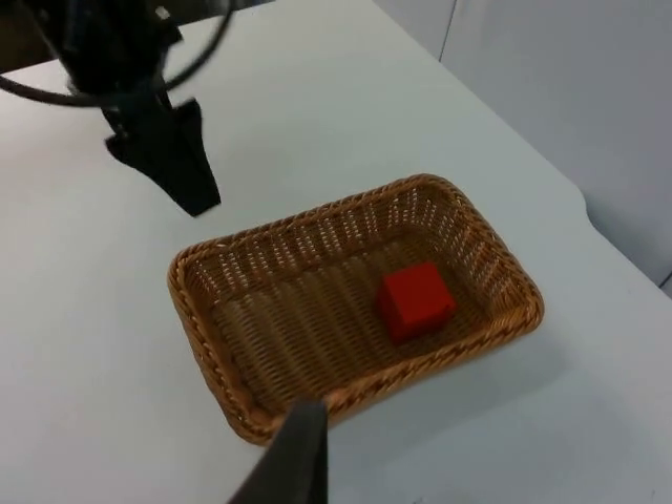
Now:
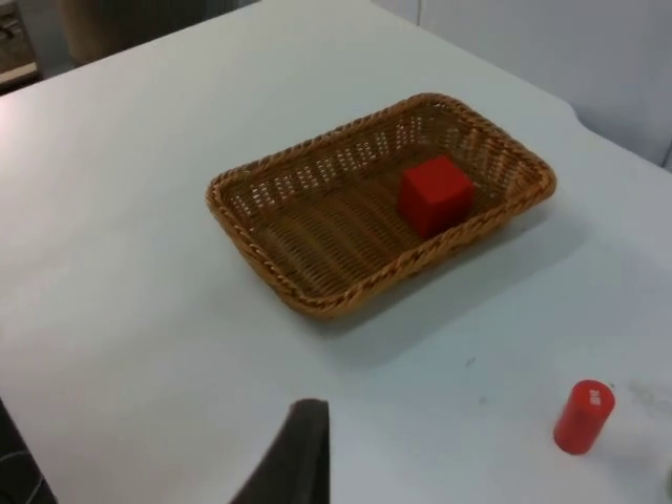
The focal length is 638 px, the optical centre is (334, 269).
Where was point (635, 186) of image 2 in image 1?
[629, 309]
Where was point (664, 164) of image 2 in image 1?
[663, 284]
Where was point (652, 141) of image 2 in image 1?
[658, 256]
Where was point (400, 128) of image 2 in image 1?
[393, 208]
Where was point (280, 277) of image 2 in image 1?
[229, 392]
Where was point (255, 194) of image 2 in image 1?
[225, 268]
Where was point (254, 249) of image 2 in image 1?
[207, 350]
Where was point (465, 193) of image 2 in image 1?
[445, 312]
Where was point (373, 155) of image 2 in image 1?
[359, 234]
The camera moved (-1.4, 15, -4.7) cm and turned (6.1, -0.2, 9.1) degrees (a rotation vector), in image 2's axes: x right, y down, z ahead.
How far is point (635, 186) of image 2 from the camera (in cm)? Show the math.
Same point in image 1: (629, 309)
Lens distortion: small
Corrected for the turn = (629, 309) rotated by (-6.1, 0.2, -9.1) degrees = (642, 330)
Parallax in y = 330 - 186 = 144 px
Pixels from centre = 330 - 269 = 61 px
Depth = (focal length * move down - pixels from centre * move ahead) / parallax = (638 * 15 - 61 * (-4.7)) / 144 = (9570 - (-286.7)) / 144 = 9856.7 / 144 = 68.4 cm
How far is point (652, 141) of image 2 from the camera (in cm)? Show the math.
Same point in image 1: (658, 256)
Lens distortion: small
Corrected for the turn = (658, 256) rotated by (-6.1, 0.2, -9.1) degrees = (660, 272)
Parallax in y = 272 - 141 = 131 px
Pixels from centre = 272 - 269 = 3 px
Depth = (focal length * move down - pixels from centre * move ahead) / parallax = (638 * 15 - 3 * (-4.7)) / 131 = (9570 - (-14.1)) / 131 = 9584.1 / 131 = 73.2 cm
